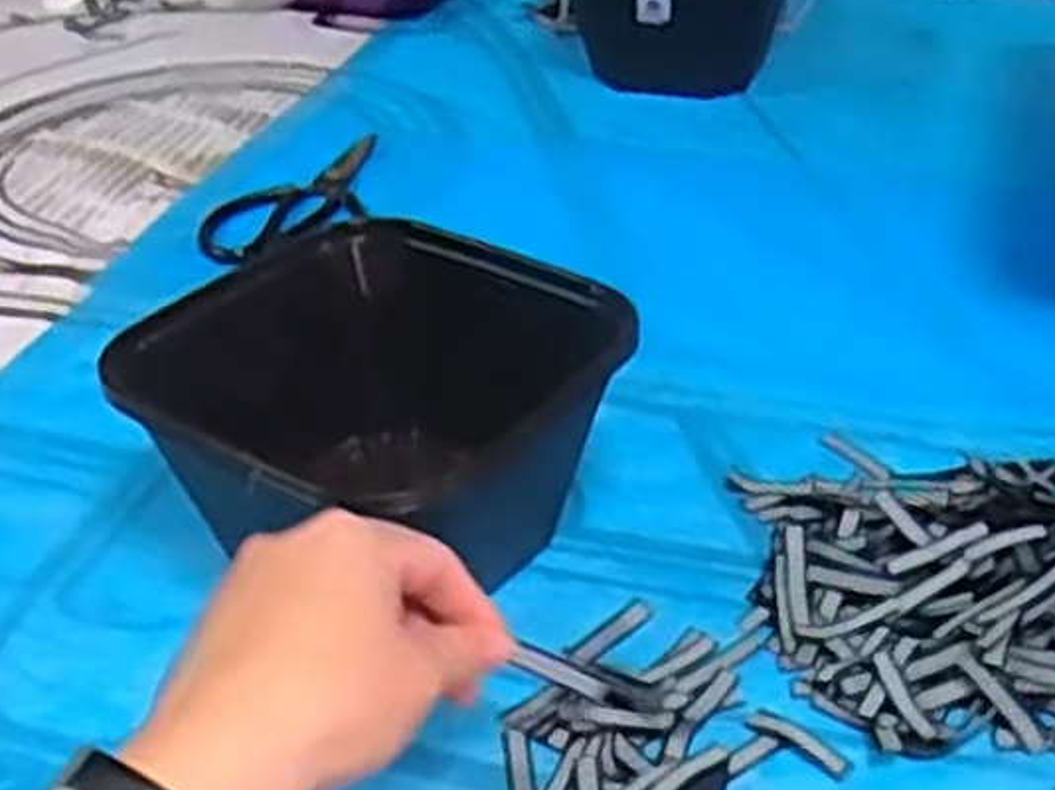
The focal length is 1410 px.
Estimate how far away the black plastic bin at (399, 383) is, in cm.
61.9
